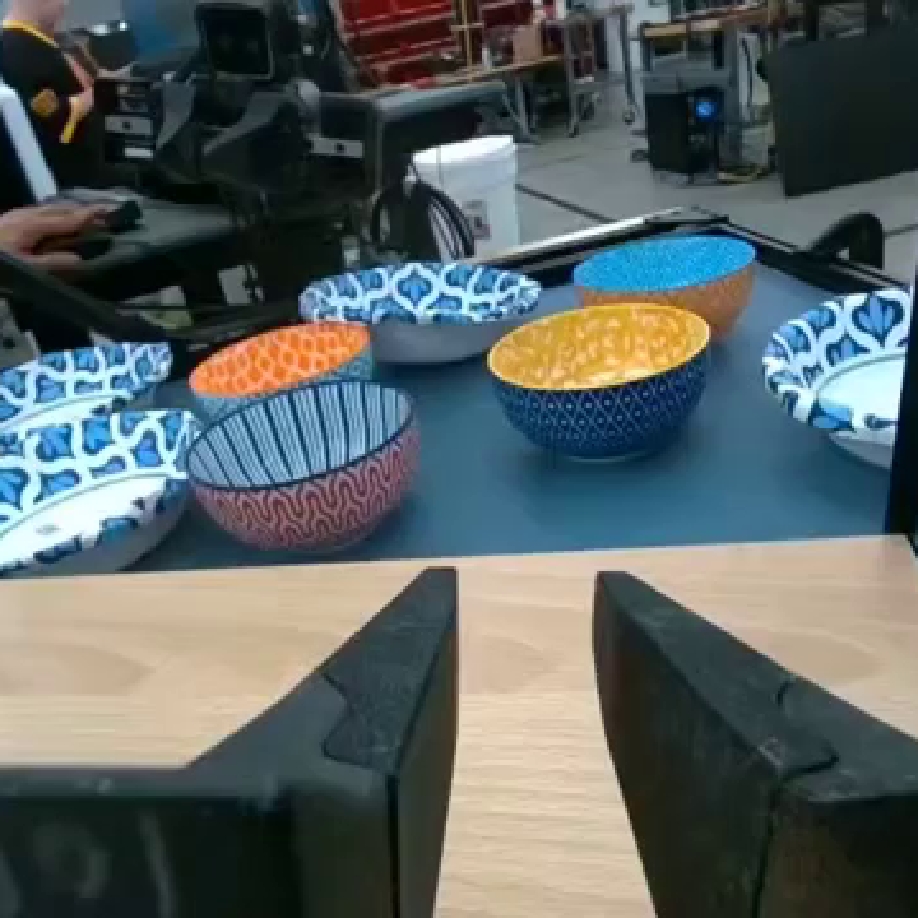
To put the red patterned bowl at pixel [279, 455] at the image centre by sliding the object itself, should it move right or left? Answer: Right
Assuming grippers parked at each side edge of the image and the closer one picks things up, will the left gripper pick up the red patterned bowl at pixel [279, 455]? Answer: Yes
